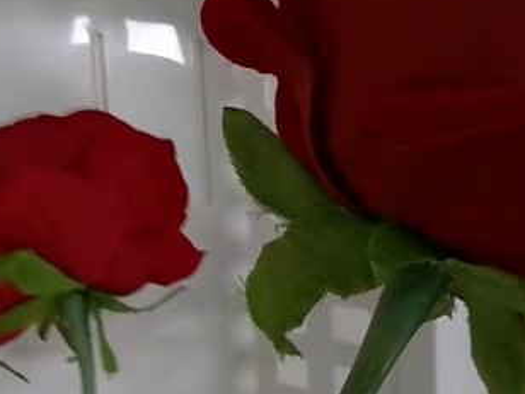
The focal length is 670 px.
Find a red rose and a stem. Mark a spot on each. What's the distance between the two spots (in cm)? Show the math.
Red rose: at (98, 200), depth: about 21.5 cm
Stem: at (75, 311), depth: about 22.7 cm
Gap in the image plane: about 3.7 cm
Depth gap = 22.7 - 21.5 = 1.2 cm
Distance = sqrt(gap in the image plane^2 + depth gap^2) = sqrt(3.7^2 + 1.2^2) = 3.9 cm
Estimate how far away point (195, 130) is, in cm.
30.1
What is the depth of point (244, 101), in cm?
30.8
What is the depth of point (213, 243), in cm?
30.9
